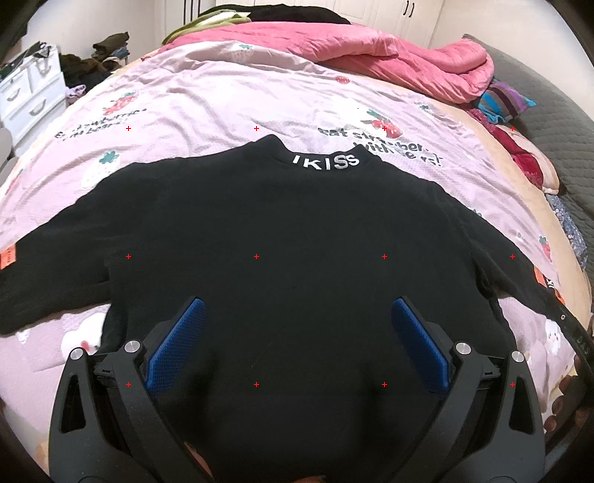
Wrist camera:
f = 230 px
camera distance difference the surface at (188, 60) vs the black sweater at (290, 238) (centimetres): 20
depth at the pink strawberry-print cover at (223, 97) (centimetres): 36
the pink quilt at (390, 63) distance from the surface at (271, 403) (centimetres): 107
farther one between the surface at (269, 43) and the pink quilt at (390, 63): pink quilt at (390, 63)
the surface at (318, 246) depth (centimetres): 20
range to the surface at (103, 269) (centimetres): 14
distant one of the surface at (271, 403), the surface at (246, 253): surface at (246, 253)
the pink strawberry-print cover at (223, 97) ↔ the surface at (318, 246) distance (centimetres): 35
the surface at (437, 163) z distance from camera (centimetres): 35
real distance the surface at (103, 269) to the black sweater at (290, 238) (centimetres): 17
